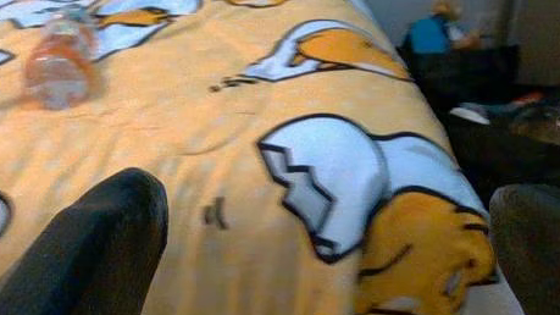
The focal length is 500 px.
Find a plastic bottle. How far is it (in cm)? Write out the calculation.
Position in the image: (59, 77)
Edges: (28, 57), (90, 57)
Span in the image = 90 − 28 = 62 px
True span ≈ 5.5 cm
Depth = focal length × true span / span in the image = 500 × 5.5 / 62 = 44.4 cm
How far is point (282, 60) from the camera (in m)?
0.498
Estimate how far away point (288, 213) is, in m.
0.366
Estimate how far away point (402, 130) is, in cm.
41.6
